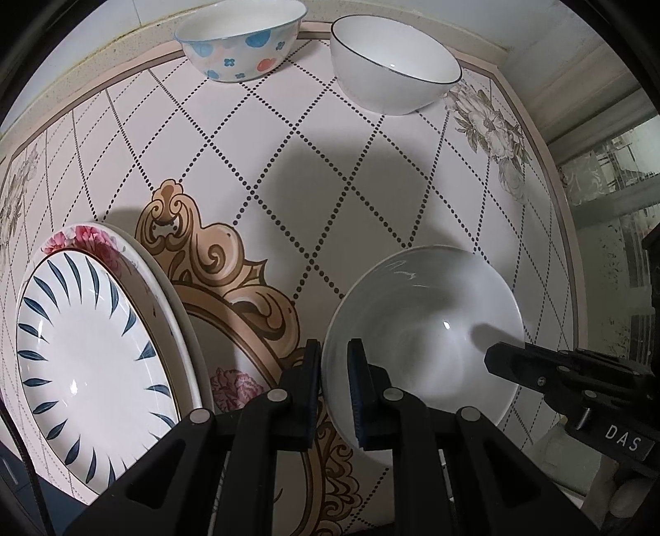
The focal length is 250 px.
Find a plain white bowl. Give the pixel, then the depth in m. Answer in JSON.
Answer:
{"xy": [425, 326], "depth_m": 0.154}

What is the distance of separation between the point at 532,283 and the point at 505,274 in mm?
48

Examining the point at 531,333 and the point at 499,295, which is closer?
the point at 499,295

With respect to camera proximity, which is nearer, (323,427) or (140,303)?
(140,303)

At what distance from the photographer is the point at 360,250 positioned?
171 millimetres

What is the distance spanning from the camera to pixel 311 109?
0.179 m

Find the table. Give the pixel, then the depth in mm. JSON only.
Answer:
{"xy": [289, 165], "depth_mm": 170}

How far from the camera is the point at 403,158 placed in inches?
7.35

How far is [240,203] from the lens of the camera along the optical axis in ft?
0.528

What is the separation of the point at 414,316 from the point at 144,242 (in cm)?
19.5

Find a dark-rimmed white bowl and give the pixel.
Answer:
(392, 66)

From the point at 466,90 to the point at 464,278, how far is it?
273 millimetres

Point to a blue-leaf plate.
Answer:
(91,359)

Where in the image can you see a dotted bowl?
(239, 41)

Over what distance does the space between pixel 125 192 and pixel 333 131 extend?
0.179m

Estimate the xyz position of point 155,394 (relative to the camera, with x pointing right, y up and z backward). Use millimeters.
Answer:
(-105, -68, -113)

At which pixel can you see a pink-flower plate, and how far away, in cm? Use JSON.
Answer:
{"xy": [136, 256], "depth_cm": 10.7}

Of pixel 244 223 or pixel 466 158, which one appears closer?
pixel 244 223

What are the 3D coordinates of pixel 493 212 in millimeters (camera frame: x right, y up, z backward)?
(152, 63, -198)

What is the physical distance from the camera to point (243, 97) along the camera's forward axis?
17.0 cm

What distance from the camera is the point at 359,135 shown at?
0.600 ft

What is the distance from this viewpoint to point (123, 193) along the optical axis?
14.5 centimetres

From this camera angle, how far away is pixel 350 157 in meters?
0.179
